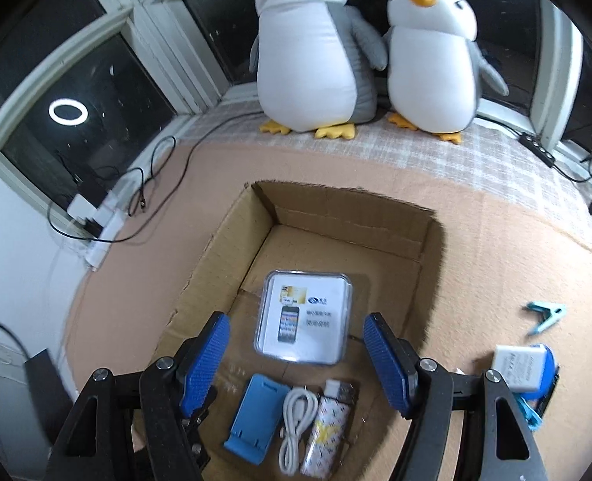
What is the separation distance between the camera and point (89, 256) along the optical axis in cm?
33.3

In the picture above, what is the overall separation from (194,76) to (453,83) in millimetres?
521

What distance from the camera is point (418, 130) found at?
0.279m

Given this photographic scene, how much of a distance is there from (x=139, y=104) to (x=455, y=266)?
0.657m

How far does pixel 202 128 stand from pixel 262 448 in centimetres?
56.3

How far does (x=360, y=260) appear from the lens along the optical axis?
8.13 inches

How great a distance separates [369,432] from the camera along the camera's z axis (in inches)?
4.59

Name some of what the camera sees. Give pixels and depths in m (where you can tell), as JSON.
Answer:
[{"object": "cardboard box", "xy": [232, 263], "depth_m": 0.217}, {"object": "clear plastic case", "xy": [304, 320]}, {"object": "blue phone stand", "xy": [256, 419], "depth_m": 0.154}]

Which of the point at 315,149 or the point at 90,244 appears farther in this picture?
the point at 90,244

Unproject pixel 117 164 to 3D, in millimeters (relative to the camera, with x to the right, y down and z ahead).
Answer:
(-405, -181, 418)

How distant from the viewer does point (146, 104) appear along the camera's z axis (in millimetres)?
426

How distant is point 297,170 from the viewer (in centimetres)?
29.6

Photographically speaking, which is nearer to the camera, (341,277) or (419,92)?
(341,277)

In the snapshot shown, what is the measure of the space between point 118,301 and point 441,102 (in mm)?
518

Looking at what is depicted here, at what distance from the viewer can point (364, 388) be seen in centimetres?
15.3

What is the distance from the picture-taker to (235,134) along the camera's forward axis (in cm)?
39.5

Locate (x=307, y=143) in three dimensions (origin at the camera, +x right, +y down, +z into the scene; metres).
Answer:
(0.016, -0.137, 0.320)

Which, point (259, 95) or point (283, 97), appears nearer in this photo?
point (283, 97)
